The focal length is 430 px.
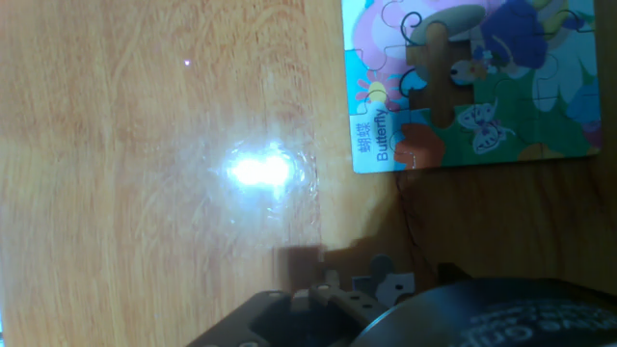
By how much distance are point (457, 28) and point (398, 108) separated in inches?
1.88

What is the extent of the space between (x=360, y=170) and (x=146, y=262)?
0.387ft

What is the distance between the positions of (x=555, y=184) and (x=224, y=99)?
0.558 ft

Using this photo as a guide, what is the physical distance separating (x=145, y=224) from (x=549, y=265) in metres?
0.204

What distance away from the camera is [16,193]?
0.728 ft

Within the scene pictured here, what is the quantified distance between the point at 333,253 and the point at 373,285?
0.085ft

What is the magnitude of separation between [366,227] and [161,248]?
0.343 ft

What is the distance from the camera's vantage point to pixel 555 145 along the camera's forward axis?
214 millimetres

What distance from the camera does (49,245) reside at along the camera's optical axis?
223 millimetres

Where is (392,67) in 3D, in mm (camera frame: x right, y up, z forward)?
(39, 53, 215)

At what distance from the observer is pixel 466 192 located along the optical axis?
218 millimetres

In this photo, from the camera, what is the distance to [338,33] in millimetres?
217

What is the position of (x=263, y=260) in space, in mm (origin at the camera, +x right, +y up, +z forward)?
(-26, -43, 221)

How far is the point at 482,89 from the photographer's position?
0.213 meters

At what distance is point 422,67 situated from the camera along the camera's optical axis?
214mm

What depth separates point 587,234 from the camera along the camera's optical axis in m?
0.217

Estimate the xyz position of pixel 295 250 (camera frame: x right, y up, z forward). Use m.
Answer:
(-0.010, -0.038, 0.221)

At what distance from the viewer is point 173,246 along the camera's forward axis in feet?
0.727
